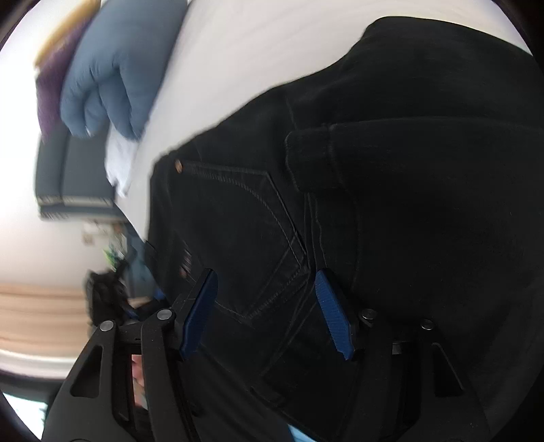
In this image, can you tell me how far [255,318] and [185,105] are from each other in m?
0.393

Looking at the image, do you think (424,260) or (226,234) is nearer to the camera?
(424,260)

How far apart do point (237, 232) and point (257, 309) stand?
7.1 cm

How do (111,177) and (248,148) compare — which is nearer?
(248,148)

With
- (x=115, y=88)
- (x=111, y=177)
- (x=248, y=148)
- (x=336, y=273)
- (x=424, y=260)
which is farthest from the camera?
(x=111, y=177)

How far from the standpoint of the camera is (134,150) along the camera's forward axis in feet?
2.402

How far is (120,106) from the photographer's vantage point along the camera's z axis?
563 millimetres

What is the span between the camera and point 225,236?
0.202 metres

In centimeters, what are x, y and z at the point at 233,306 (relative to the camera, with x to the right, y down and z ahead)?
(-3.5, 8.2, 19.0)

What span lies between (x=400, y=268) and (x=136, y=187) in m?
0.806

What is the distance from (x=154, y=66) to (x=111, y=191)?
898mm

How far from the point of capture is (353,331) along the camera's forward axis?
0.226 ft

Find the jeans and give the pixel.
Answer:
(391,177)

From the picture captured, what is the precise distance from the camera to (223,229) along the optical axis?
20.4 centimetres

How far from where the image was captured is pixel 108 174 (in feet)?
2.951

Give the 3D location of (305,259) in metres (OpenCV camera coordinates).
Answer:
(0.025, 0.026, 0.143)

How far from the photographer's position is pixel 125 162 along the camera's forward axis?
2.549 feet

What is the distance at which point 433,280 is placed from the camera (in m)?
0.078
